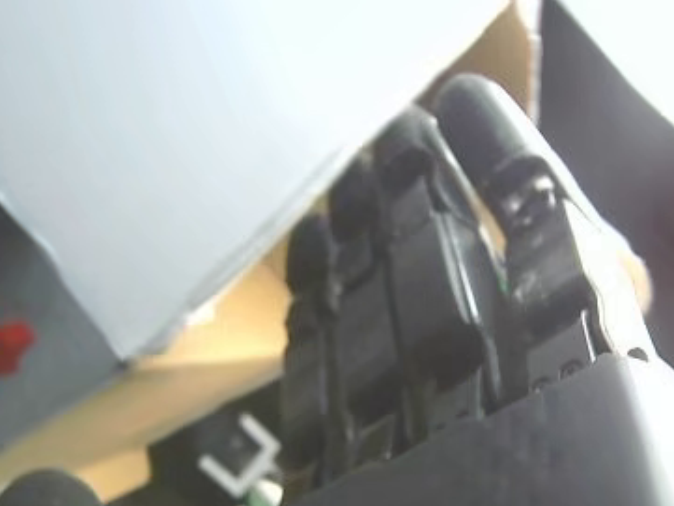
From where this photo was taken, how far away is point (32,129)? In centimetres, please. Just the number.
17.9
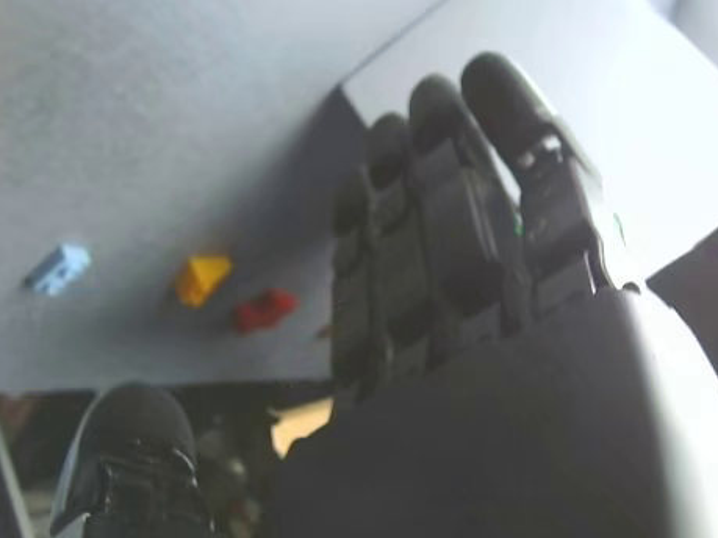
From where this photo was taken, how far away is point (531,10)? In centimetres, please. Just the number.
25.4
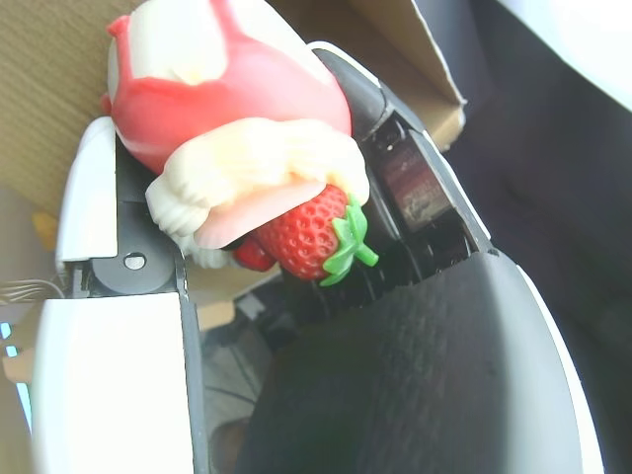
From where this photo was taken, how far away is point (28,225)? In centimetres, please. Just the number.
28.3
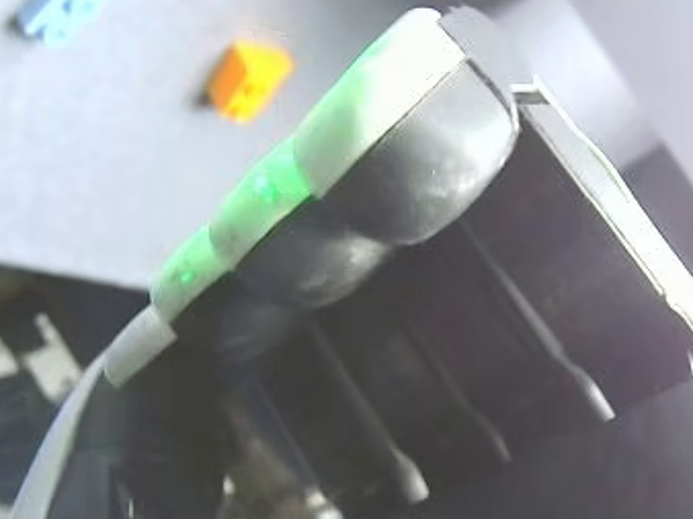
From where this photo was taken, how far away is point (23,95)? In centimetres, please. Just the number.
32.1
